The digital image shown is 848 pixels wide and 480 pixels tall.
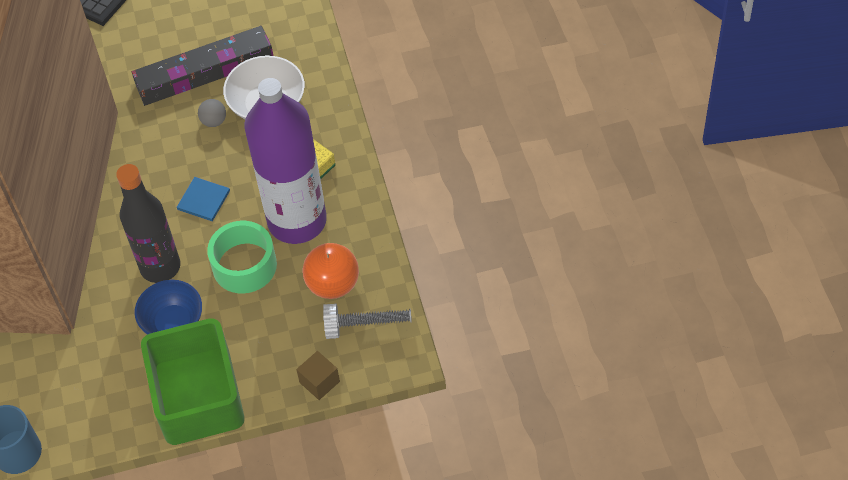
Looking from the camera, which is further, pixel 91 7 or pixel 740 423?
pixel 740 423

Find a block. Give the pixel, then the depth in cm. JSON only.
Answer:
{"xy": [318, 375], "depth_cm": 217.6}

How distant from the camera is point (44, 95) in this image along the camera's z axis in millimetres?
2118

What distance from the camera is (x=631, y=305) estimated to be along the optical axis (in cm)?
301.0

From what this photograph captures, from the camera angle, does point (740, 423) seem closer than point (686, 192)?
Yes

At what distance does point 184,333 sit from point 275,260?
0.620 ft

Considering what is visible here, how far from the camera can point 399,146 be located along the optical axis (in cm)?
323.4

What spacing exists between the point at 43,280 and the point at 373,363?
0.459 m

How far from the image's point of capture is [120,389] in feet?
7.295

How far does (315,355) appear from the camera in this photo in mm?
2192

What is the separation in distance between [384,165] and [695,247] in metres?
0.632

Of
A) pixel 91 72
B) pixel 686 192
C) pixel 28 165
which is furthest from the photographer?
pixel 686 192

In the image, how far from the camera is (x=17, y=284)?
2165 mm

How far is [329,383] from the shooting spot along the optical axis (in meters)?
2.191

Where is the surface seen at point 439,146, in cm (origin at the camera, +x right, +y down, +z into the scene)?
(3.1, -18.7, 322.9)

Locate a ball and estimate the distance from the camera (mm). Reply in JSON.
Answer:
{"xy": [211, 113], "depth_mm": 2427}

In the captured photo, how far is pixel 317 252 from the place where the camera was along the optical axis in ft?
7.371

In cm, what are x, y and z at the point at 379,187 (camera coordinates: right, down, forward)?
(-6.6, -7.8, 238.6)

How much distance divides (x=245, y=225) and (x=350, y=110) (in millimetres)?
280
